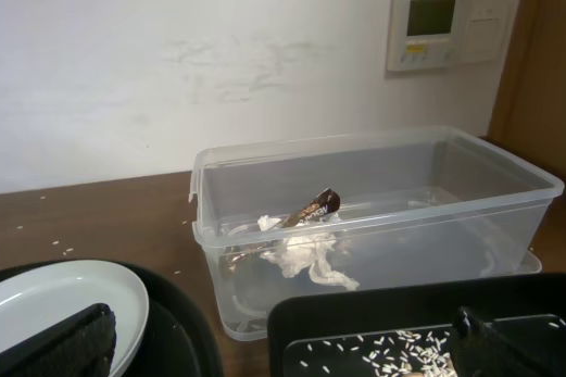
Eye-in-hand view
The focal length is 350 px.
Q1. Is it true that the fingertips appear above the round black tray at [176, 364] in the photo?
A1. yes

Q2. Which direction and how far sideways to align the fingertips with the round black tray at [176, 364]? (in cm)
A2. left: 8.4 cm

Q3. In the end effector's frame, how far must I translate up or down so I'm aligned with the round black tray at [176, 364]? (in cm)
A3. down: 16.8 cm

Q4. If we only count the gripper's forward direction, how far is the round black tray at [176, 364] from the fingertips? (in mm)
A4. 126 mm

